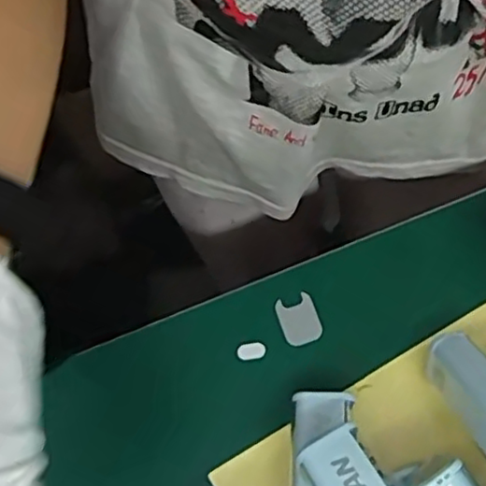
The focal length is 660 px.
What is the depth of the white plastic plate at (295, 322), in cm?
44.6
